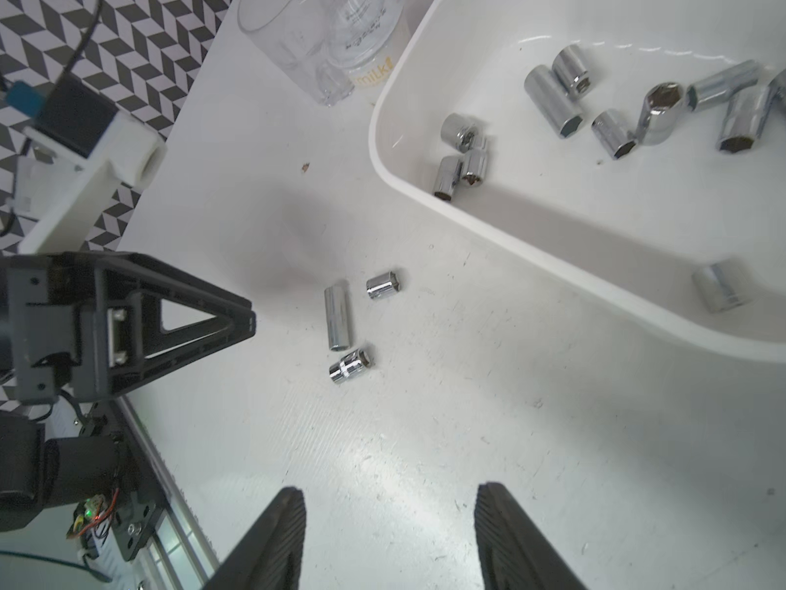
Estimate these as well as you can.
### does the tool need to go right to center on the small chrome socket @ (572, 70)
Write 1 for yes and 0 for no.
1

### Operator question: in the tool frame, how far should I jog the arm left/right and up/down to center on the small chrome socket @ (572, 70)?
right by 0.126 m, then up by 0.119 m

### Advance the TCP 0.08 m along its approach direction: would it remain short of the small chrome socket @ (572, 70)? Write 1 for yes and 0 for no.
1

